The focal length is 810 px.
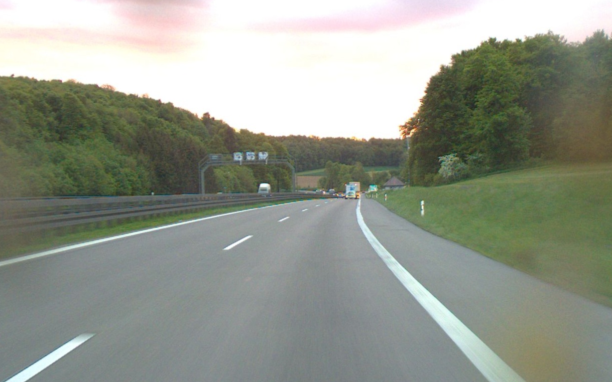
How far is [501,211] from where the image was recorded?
95.5 feet

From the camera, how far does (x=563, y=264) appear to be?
15018mm

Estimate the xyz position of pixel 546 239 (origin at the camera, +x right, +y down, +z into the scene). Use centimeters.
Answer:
(562, 109, 1879)

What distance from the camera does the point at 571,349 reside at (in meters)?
8.00

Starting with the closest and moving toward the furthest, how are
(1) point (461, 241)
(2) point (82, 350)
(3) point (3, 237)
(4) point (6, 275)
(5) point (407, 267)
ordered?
1. (2) point (82, 350)
2. (4) point (6, 275)
3. (5) point (407, 267)
4. (3) point (3, 237)
5. (1) point (461, 241)

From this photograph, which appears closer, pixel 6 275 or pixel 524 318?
pixel 524 318

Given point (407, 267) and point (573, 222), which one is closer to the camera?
point (407, 267)

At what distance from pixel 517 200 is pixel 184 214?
1828 centimetres

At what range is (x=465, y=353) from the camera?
7.75m

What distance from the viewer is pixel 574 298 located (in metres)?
11.9

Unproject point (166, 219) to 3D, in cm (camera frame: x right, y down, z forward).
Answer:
(-624, 123, 3658)

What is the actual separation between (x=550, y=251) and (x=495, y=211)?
11.1 m

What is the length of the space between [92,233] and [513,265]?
13437 mm

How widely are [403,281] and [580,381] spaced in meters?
7.31

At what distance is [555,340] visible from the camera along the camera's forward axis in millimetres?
8445

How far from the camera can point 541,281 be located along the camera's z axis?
14.0 meters

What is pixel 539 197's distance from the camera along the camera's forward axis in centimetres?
2835

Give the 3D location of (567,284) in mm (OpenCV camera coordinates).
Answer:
(4215, 1448, 12968)

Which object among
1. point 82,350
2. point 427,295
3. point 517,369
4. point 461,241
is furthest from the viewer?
point 461,241

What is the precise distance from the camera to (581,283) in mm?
12778

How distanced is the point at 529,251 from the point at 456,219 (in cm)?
1324

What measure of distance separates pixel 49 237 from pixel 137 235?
12.6 feet

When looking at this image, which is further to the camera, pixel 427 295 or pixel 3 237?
pixel 3 237
